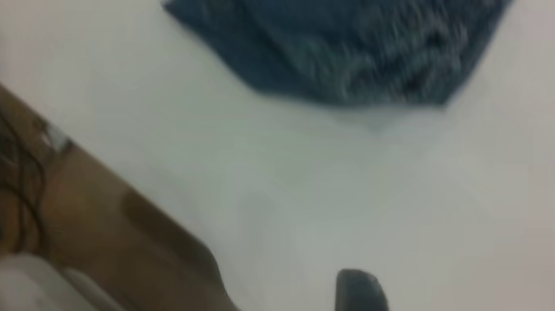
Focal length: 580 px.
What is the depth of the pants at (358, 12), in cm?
53.3
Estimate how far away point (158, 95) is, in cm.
53.9
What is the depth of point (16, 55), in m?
0.57
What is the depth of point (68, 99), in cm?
54.6
